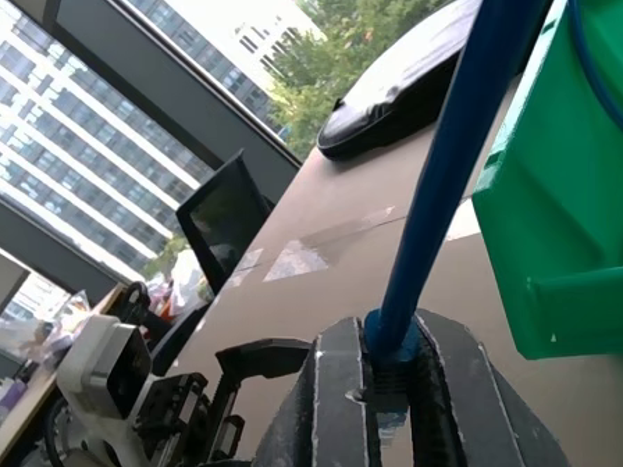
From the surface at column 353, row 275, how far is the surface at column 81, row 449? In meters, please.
0.232
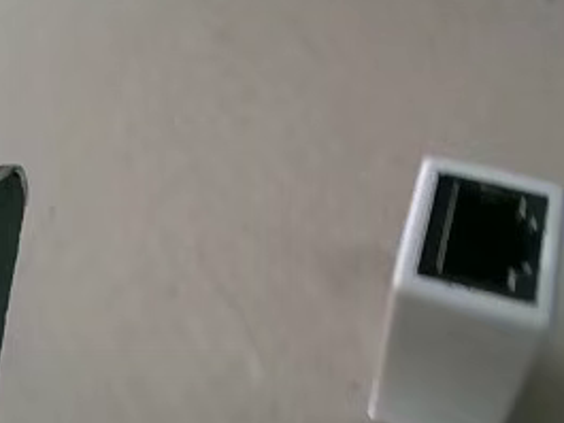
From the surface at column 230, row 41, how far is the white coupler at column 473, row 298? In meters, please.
0.093
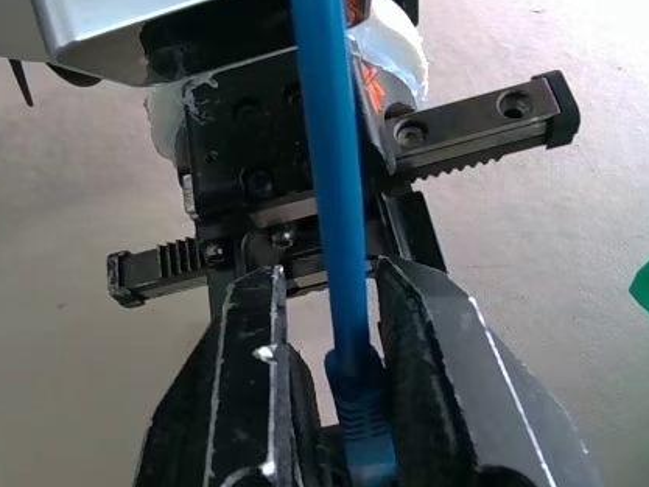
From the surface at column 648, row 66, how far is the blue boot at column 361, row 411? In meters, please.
0.212
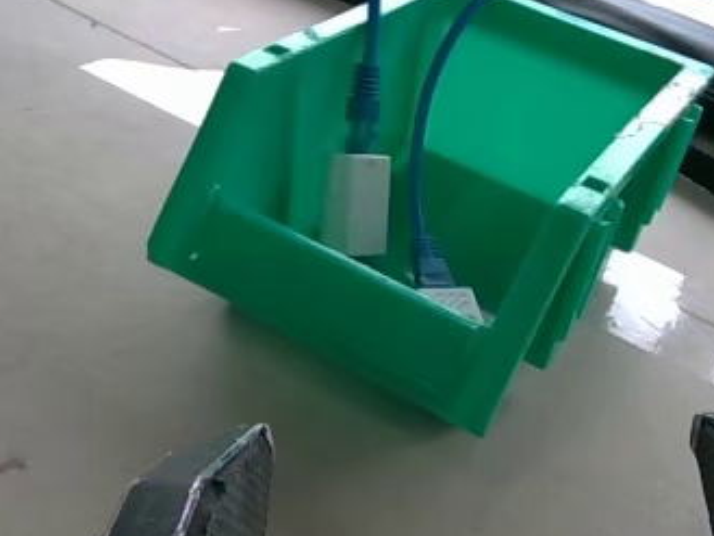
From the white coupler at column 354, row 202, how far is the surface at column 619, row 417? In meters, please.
0.117
